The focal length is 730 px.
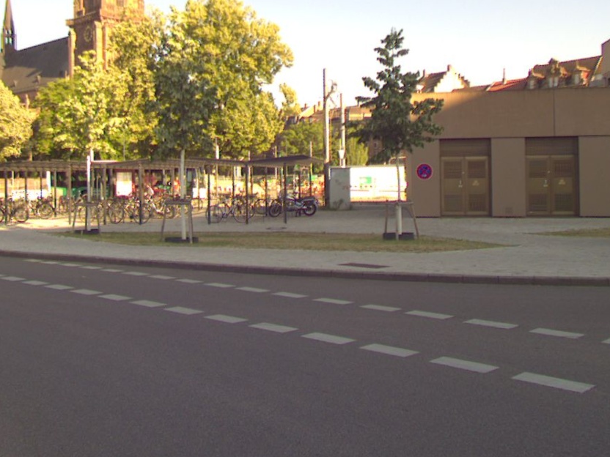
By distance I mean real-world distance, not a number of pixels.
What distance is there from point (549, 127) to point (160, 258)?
17481mm

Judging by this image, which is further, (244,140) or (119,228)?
(244,140)

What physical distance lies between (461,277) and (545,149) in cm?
1750

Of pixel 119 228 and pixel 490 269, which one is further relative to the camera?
pixel 119 228

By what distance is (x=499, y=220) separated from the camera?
27274 mm

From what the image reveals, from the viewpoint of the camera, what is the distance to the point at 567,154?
27157 mm

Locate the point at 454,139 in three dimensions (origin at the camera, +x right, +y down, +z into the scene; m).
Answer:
(5.42, -3.22, 27.20)

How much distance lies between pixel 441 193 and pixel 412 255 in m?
12.4

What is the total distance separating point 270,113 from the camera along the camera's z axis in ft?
241

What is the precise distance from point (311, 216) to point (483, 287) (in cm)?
2099

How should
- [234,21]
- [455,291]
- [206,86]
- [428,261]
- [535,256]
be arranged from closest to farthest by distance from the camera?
[455,291] → [428,261] → [535,256] → [206,86] → [234,21]

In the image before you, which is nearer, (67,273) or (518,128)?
(67,273)

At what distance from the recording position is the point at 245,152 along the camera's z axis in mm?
75732

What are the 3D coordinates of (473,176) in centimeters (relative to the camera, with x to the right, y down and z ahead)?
(619, -189, 2755)

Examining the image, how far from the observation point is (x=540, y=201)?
27.3m

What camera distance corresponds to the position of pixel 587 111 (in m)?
26.6

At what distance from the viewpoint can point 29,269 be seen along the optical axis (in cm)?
1310

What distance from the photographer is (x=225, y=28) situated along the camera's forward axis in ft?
233

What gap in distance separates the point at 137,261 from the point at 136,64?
64329 millimetres

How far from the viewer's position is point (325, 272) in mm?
11856

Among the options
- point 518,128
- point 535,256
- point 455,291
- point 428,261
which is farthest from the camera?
point 518,128

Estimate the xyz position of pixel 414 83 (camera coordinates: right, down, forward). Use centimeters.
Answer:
(304, -393, 2047)

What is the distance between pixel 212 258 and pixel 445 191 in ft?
49.1
